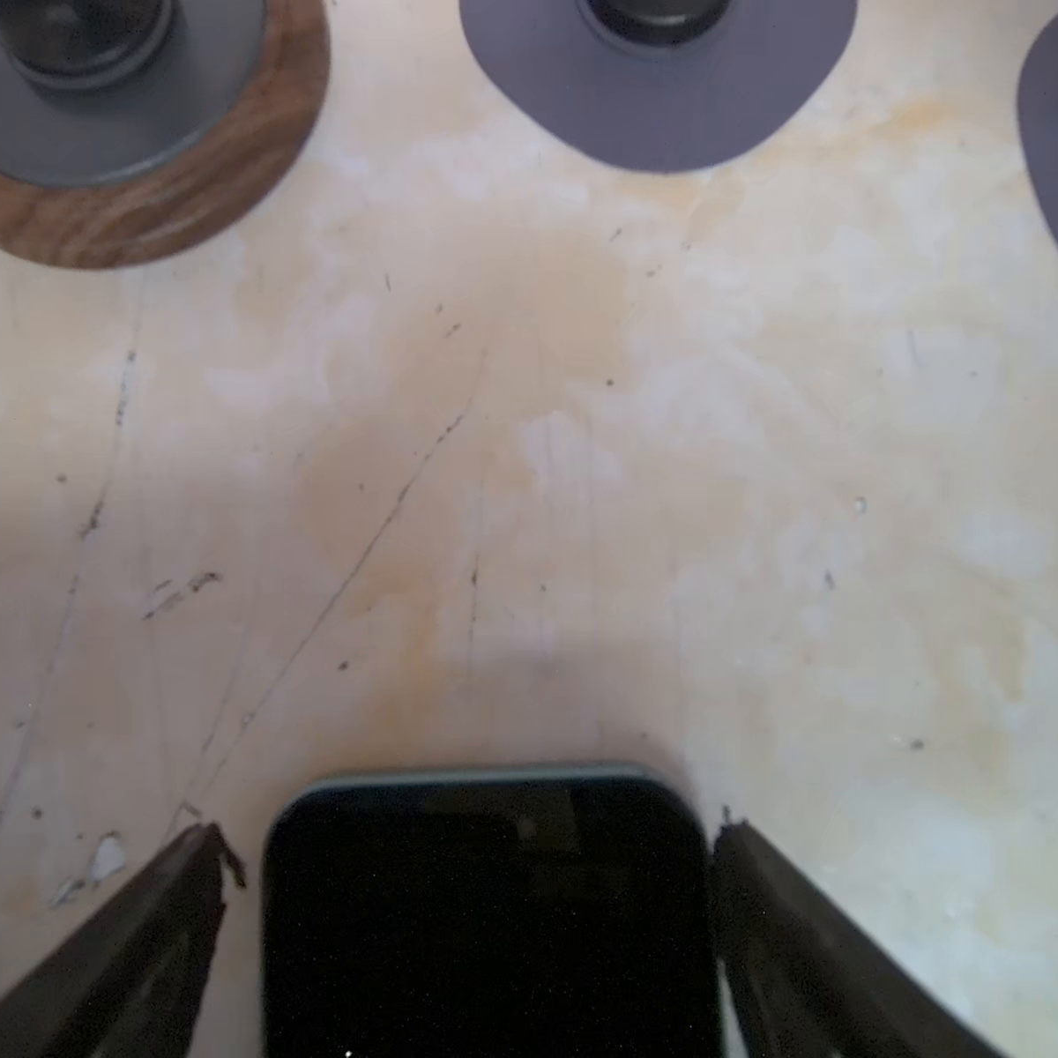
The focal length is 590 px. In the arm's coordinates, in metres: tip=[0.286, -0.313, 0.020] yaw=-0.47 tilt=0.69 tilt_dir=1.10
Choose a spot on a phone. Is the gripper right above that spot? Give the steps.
Phone: at (487, 916)
Going straight down, the gripper lands at: (461, 849)
Error right in the picture ≈ 0.004 m
Error up in the picture ≈ -0.009 m
Picture right, in the arm's axes = (cos(yaw), sin(yaw)) = (cos(-0.47), sin(-0.47)) = (0.892, -0.453)
Picture up, in the arm's axes = (-sin(yaw), cos(yaw)) = (0.453, 0.892)
Move = error right · picture right + error up · picture up = 0.004 · (0.892, -0.453) + (-0.009) · (0.453, 0.892) = (-0.001, -0.010) m
New position = tip + move = (0.286, -0.313) + (-0.001, -0.010) = (0.285, -0.323) m
Distance to move = √((-0.001)² + (-0.010)²) = 0.010 m
Lined up (within 0.02 m)? 0.010 < 0.02, so yes
